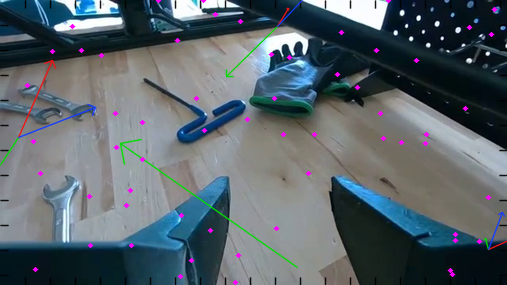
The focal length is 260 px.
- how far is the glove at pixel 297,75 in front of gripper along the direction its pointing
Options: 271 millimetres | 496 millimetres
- 271 millimetres
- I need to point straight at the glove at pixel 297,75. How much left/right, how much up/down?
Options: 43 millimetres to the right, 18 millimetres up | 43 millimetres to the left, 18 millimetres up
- 43 millimetres to the right, 18 millimetres up
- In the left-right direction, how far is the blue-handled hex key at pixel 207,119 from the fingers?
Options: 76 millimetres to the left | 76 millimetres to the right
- 76 millimetres to the left
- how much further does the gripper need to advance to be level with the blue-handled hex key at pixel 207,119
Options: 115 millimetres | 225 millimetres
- 225 millimetres
